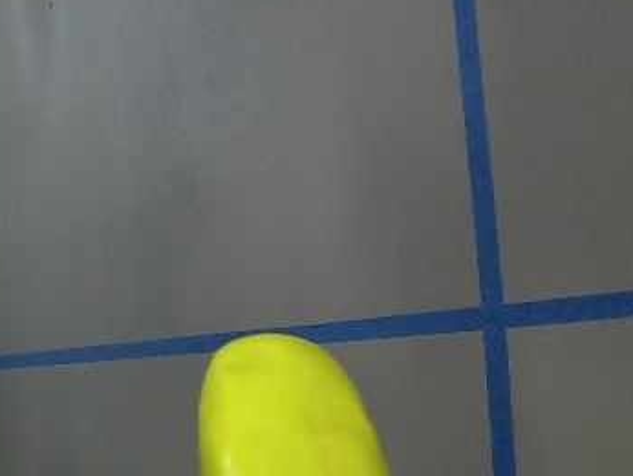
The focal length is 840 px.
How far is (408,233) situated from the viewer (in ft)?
1.290

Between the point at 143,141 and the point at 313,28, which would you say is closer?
the point at 313,28

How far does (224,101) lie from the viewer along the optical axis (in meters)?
0.476

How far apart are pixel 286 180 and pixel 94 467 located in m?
0.223

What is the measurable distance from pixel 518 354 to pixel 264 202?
160 mm

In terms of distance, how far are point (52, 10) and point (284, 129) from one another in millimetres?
244

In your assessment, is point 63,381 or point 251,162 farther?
point 63,381

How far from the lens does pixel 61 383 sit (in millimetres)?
539

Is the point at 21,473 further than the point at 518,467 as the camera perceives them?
Yes

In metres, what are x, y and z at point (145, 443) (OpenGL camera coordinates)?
(-0.100, -0.121, -0.484)

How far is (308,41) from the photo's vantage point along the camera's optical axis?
0.443 metres

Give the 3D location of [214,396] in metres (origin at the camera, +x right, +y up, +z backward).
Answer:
(-0.021, -0.032, -0.170)

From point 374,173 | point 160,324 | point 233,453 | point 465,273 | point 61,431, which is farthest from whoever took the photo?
point 61,431

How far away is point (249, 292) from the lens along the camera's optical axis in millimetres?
448

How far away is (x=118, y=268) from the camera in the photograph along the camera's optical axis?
1.693 ft

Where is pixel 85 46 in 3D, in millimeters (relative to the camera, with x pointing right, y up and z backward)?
(-154, 128, -561)

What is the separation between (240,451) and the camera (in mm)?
156

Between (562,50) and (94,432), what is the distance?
1.134 ft

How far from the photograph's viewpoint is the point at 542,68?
14.34 inches

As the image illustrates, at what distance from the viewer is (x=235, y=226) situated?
46.0 cm

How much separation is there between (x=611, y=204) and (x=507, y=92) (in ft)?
0.220

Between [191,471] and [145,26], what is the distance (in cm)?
27.1

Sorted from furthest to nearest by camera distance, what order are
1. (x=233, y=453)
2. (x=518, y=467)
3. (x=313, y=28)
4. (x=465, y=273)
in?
(x=313, y=28) > (x=465, y=273) > (x=518, y=467) > (x=233, y=453)
